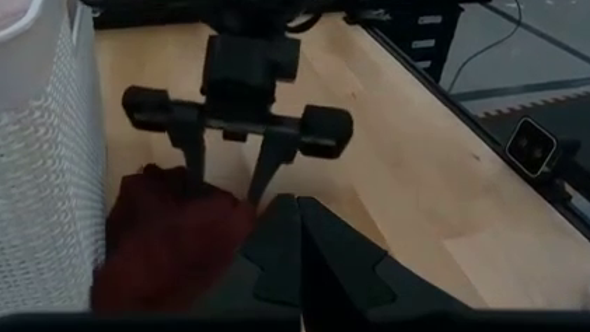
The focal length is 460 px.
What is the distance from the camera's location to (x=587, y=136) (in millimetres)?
2062

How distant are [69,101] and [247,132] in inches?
6.76

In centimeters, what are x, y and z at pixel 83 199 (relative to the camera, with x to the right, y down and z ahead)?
(-11.0, 1.8, 23.0)

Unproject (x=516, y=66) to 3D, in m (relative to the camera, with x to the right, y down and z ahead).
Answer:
(1.244, -0.565, 2.625)

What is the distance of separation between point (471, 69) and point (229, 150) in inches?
95.35

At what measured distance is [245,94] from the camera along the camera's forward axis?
13.17 inches

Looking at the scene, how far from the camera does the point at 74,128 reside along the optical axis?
20.9 centimetres

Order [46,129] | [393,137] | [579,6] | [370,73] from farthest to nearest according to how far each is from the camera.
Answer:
[579,6]
[370,73]
[393,137]
[46,129]

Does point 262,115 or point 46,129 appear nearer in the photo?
point 46,129

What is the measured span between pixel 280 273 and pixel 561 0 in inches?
165.77

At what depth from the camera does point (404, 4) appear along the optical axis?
2.637 ft

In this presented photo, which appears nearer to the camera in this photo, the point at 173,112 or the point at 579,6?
the point at 173,112

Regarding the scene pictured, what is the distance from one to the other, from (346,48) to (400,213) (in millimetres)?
331

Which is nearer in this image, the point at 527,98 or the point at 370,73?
the point at 370,73

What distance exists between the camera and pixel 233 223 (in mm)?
322

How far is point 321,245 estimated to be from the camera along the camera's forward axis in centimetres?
8.1

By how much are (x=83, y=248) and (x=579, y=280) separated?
348 millimetres

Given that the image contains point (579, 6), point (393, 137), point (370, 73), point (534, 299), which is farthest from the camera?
point (579, 6)

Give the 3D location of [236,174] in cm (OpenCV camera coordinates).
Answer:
(-5.5, 0.7, 41.9)

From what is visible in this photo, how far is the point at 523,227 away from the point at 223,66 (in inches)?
11.11

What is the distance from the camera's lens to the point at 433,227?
0.388 m

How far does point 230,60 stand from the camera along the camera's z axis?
1.030ft

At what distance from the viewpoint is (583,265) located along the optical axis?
0.370 meters
